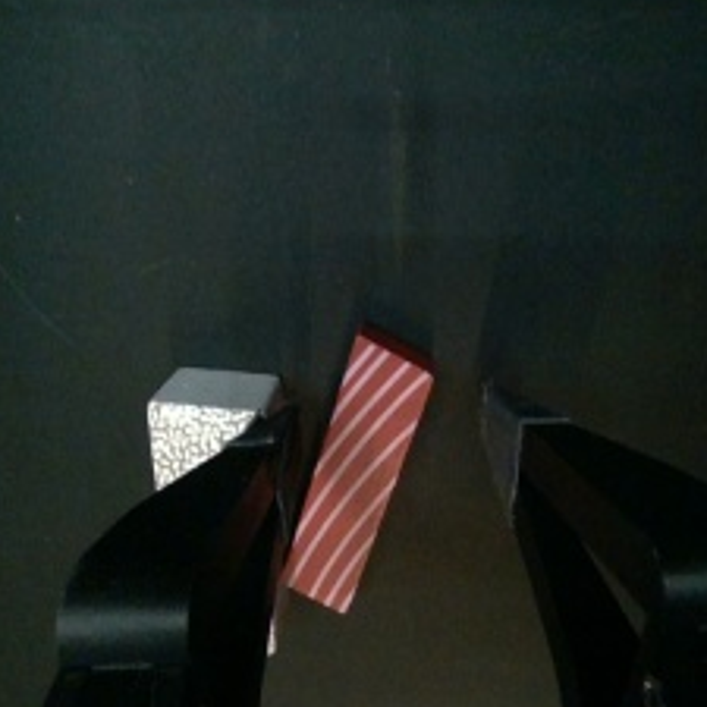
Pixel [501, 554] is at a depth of 0.161 meters.
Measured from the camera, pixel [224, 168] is 0.145 meters away.
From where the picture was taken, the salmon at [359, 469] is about 0.141 meters away.
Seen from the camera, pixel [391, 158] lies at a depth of 0.136 meters.
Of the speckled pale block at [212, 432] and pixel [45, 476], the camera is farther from pixel [45, 476].
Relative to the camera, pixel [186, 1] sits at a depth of 0.136 meters.
